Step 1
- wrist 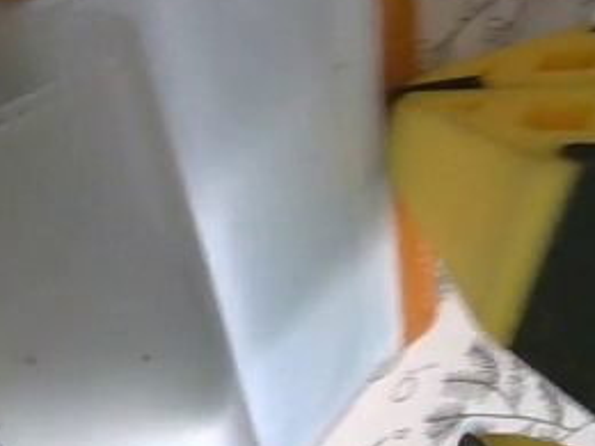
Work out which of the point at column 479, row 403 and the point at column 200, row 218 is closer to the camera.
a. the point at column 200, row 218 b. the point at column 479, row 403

a.

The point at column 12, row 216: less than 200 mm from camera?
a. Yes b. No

a.

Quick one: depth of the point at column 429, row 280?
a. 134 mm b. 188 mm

b.

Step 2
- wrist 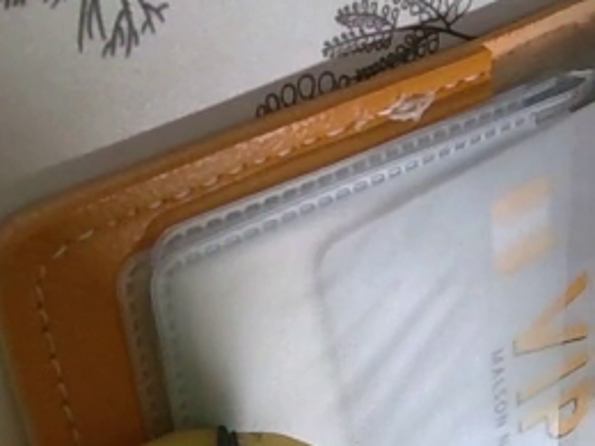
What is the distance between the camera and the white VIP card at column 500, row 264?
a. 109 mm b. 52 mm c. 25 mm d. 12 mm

a.

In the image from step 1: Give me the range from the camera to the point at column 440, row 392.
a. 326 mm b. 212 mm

b.

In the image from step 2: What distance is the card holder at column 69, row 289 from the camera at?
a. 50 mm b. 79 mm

b.

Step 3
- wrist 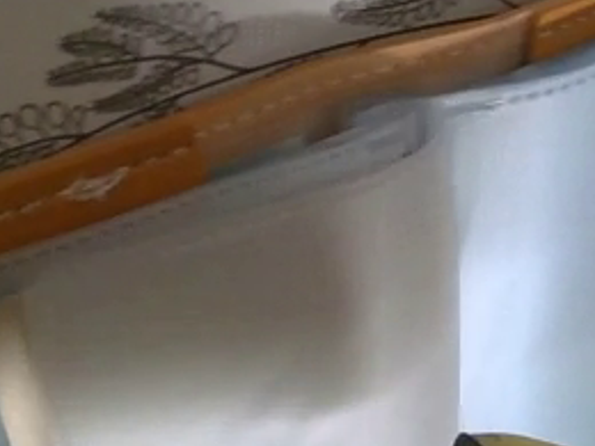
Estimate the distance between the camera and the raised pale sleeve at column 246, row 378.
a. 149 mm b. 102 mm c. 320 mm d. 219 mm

b.

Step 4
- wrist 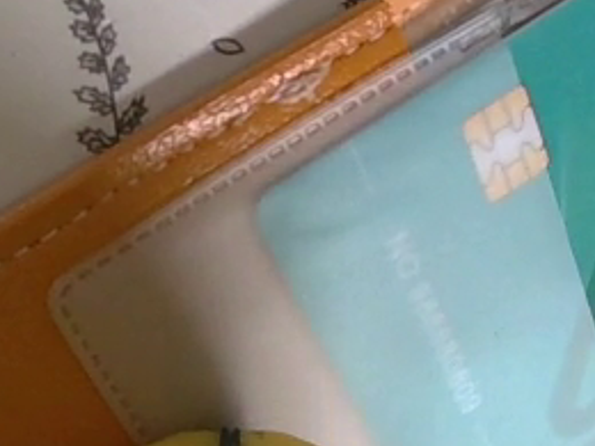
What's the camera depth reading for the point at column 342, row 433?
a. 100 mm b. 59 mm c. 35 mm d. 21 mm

a.

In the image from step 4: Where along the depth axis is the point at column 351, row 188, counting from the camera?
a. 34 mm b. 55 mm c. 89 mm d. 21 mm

c.

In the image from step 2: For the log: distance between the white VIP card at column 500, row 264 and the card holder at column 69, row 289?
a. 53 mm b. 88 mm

a.

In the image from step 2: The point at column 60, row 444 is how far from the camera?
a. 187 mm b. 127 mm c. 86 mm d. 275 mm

c.

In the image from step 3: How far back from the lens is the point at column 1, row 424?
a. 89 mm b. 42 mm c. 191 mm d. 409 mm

a.

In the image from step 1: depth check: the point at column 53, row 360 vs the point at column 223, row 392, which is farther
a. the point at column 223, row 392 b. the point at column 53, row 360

a.

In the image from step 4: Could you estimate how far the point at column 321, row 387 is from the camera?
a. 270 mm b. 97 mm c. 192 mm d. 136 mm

b.

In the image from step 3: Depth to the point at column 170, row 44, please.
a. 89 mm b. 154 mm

a.

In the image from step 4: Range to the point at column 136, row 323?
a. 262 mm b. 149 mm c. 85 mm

c.

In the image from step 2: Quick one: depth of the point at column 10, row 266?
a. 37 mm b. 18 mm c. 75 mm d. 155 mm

c.

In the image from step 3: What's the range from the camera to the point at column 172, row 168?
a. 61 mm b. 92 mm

b.

